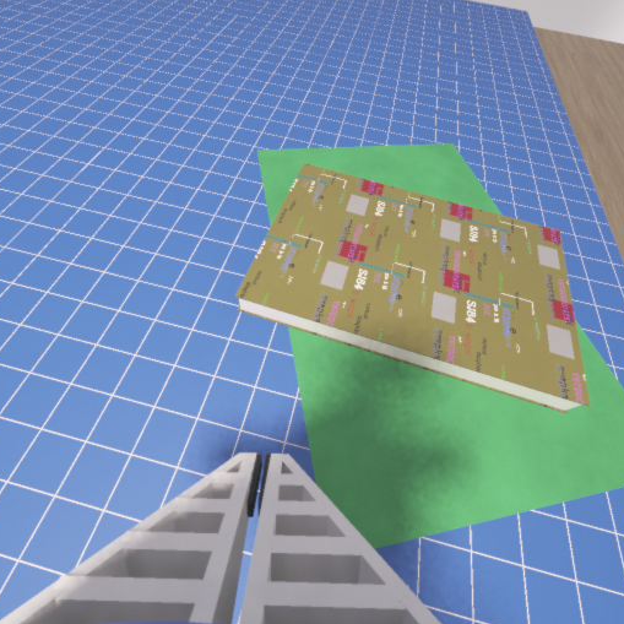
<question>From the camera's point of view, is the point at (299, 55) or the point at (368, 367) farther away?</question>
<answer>the point at (299, 55)</answer>
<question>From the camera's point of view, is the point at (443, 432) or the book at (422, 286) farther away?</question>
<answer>the book at (422, 286)</answer>
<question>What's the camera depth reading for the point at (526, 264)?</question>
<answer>27.4 centimetres</answer>
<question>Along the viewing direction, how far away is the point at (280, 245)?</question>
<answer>25.8 centimetres</answer>
